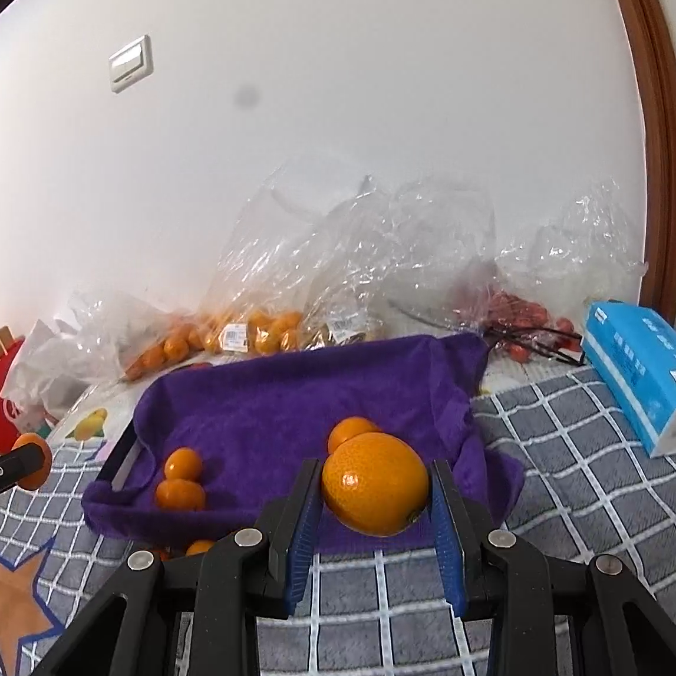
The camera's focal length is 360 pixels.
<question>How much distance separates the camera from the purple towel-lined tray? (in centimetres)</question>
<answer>34.9</answer>
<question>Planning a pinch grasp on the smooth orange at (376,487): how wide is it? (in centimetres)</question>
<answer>3.3</answer>
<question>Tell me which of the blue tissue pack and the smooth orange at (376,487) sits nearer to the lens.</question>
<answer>smooth orange</answer>
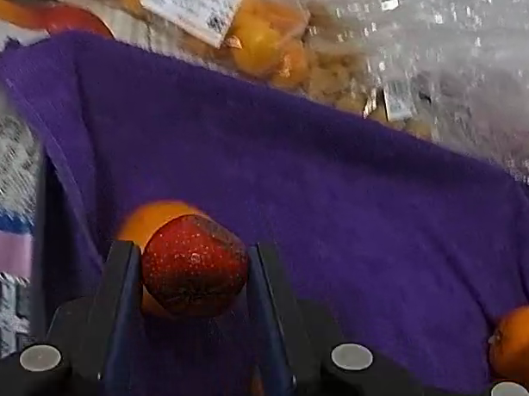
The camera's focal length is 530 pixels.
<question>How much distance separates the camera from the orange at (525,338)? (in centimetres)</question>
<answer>20.9</answer>
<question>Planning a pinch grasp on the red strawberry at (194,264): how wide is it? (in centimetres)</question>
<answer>2.4</answer>
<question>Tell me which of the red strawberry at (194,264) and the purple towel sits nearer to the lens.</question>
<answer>red strawberry</answer>
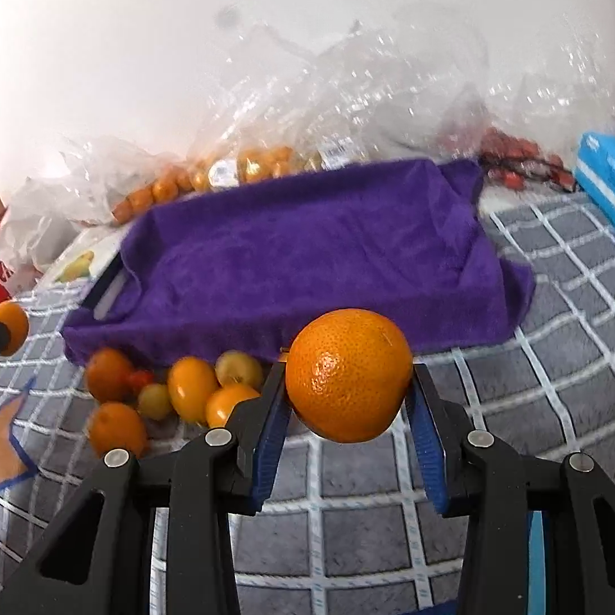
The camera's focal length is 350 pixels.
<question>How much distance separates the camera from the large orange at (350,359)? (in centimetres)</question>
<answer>9.2</answer>
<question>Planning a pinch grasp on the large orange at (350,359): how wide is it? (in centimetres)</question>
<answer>3.7</answer>
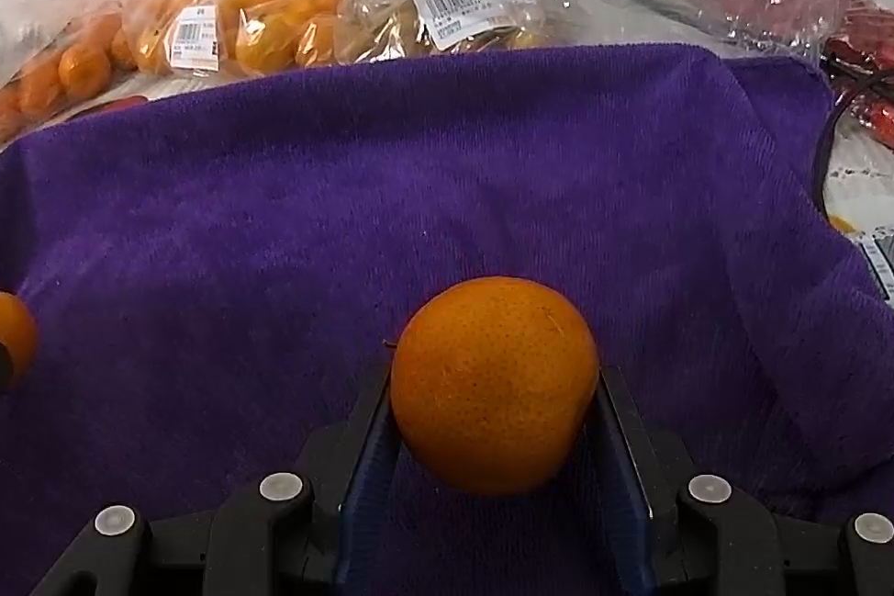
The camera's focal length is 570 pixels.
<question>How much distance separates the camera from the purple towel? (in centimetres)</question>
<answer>18.1</answer>
